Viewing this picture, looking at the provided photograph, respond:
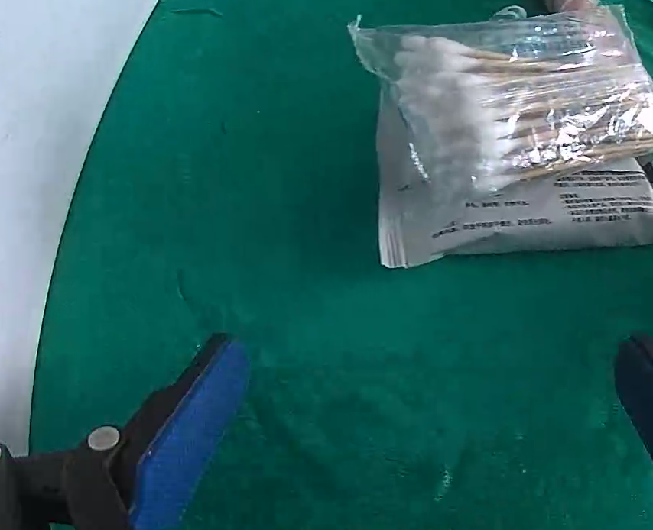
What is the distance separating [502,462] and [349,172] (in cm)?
11.6

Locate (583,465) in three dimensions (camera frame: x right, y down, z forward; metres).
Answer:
(0.074, 0.064, 0.119)

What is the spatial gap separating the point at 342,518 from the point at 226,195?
11.5 cm

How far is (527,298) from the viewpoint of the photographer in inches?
5.89

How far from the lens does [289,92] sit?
0.660 ft

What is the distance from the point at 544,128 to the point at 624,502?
4.92 inches

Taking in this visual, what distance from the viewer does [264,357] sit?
5.49 inches

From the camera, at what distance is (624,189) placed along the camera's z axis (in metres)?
0.15

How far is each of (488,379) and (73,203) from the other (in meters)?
0.16

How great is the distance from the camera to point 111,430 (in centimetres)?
8.0

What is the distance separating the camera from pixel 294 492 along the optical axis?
4.69 inches

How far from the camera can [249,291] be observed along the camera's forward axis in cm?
15.1

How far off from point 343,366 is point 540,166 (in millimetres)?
87

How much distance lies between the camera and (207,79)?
0.21 meters

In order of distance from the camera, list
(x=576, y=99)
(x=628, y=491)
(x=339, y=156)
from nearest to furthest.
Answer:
1. (x=628, y=491)
2. (x=576, y=99)
3. (x=339, y=156)

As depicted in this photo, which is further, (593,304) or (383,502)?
(593,304)

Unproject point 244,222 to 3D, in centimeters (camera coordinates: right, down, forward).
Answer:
(-2.9, -1.4, 16.5)

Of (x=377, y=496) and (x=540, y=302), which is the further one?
(x=540, y=302)

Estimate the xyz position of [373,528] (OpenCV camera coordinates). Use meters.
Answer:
(0.009, 0.072, 0.114)

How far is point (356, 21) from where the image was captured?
23.3cm

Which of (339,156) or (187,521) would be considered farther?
(339,156)

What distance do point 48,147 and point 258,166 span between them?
83 mm

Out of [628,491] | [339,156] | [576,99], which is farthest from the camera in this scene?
[339,156]
